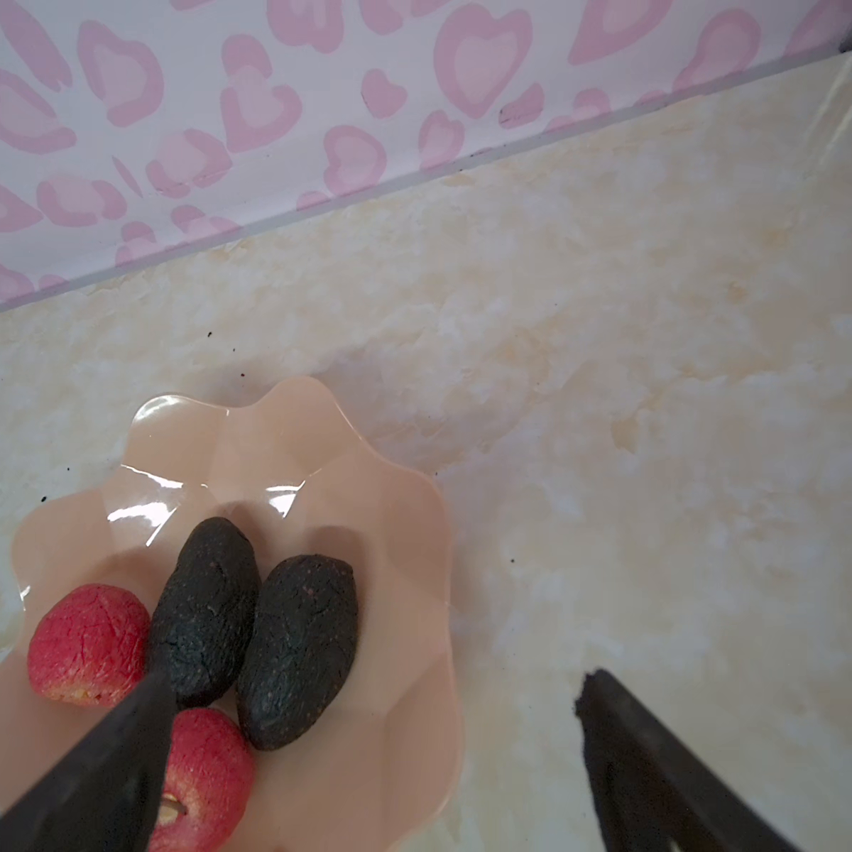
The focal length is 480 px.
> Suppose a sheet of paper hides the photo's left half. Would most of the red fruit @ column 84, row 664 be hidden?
yes
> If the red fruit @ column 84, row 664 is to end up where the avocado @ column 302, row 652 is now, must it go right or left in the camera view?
right
